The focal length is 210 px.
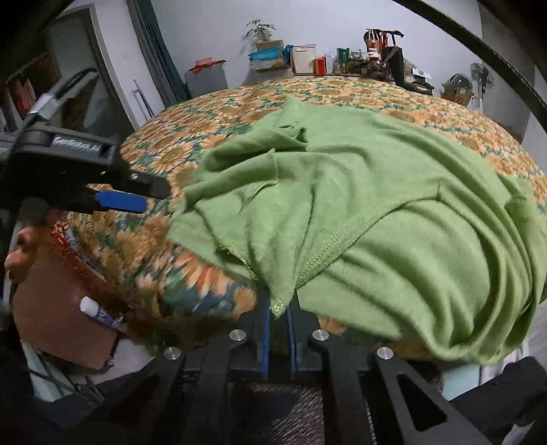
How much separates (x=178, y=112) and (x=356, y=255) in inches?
25.15

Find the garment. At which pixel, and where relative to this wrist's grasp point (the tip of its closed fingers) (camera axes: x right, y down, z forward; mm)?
[376, 205], offset (71, -58, 6)

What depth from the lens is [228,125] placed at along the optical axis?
0.312 m

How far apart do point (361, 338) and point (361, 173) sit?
0.127m

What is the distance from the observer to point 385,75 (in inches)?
52.95

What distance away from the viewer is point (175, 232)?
0.565 feet

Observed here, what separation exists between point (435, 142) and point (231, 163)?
244 mm

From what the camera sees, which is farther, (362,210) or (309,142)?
(309,142)

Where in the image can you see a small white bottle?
(99,312)

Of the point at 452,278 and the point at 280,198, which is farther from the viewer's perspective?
the point at 280,198

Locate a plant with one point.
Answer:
[261,30]

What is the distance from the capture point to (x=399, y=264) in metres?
0.110

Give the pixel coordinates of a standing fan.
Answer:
(479, 79)

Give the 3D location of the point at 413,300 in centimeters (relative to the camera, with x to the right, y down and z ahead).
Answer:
(8.0, 3.7, 9.8)

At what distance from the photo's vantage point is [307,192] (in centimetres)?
15.5

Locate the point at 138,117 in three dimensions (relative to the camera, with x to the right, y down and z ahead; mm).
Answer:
(-1649, -1445, 1847)

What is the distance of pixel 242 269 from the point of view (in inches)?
5.36

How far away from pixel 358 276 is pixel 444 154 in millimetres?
183

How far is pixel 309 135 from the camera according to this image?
21.2cm

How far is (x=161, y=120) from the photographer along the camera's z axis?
0.495m

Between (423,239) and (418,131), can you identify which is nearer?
(423,239)
